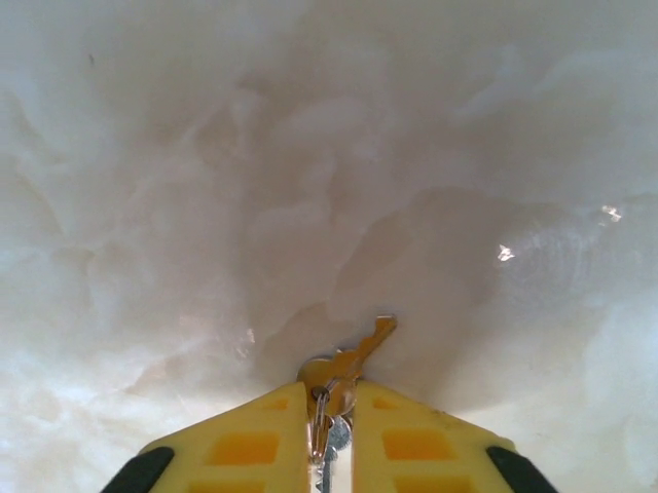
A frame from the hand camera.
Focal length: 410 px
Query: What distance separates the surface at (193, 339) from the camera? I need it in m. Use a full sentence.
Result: The surface at (193, 339) is at a depth of 0.089 m.
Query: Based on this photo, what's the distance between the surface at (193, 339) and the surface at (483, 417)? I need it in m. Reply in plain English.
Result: Straight-line distance, the surface at (193, 339) to the surface at (483, 417): 0.067 m.
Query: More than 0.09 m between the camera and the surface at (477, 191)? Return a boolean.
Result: False
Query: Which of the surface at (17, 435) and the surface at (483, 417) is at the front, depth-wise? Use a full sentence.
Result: Weighing the surface at (17, 435) against the surface at (483, 417) for camera distance, the nearer is the surface at (483, 417).
